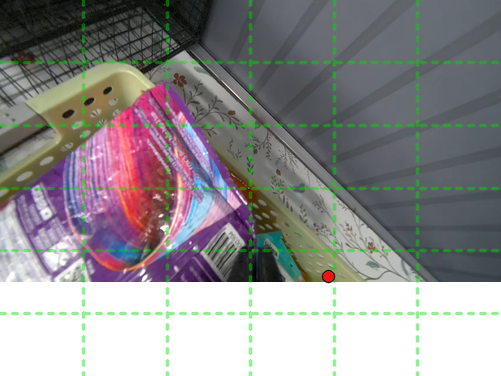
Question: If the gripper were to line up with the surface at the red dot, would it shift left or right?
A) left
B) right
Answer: B) right

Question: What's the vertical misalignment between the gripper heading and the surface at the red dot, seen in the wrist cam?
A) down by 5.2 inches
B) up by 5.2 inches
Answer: A) down by 5.2 inches

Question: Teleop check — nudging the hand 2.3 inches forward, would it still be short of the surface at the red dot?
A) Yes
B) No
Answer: A) Yes

